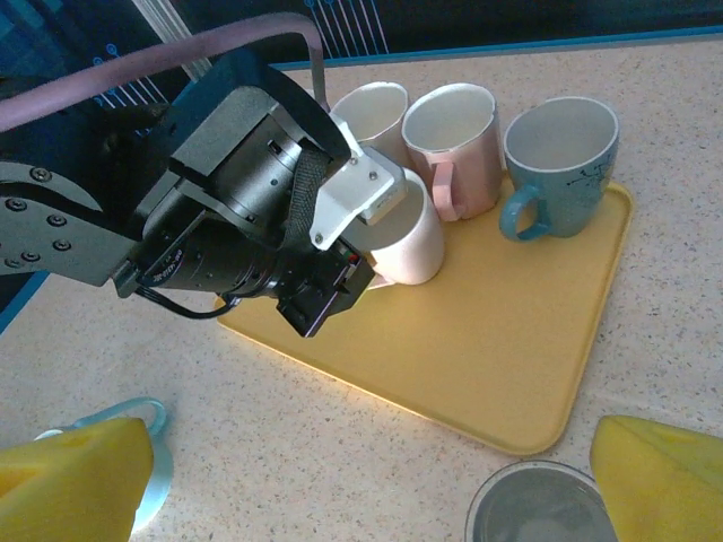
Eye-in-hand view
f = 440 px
Give me the range from the camera to the light blue mug at [560, 146].

354 mm

Whats the length of the light blue mug at [560, 146]

116 mm

Width of the light blue mug at [560, 146] please.

76 mm

Tell me how far it is between the yellow tray at [480, 349] and the pink mug at [450, 127].

198 mm

